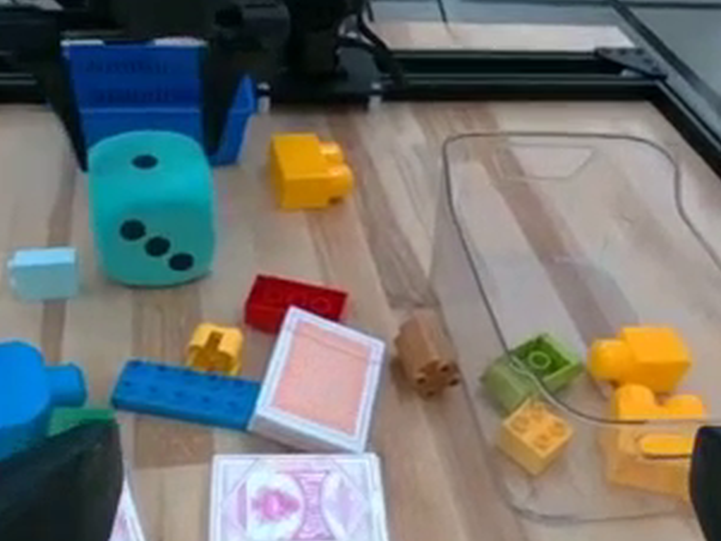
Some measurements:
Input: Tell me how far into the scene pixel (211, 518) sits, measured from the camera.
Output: 39.3 cm
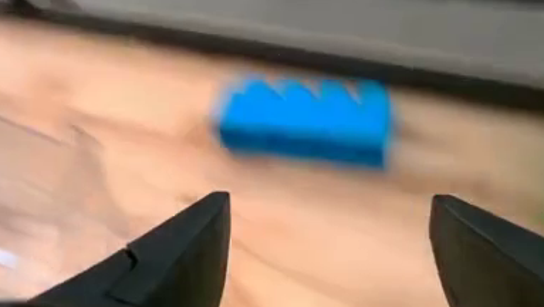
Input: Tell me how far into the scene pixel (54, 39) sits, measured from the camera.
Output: 50.0 cm
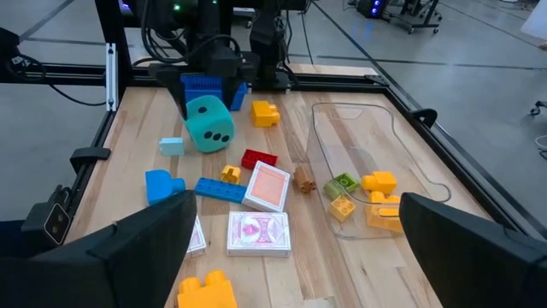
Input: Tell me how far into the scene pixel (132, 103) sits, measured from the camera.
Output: 64.9 cm
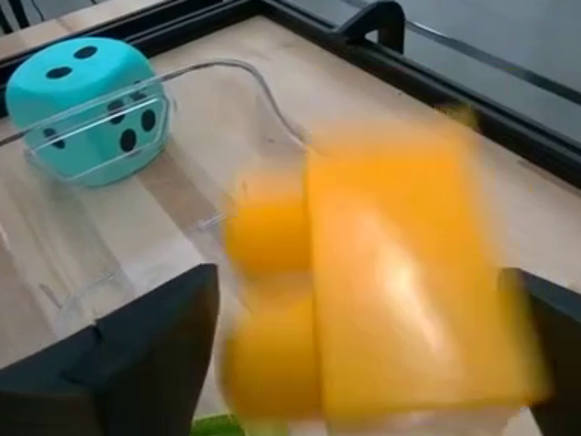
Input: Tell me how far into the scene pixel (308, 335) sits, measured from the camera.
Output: 9.6 cm
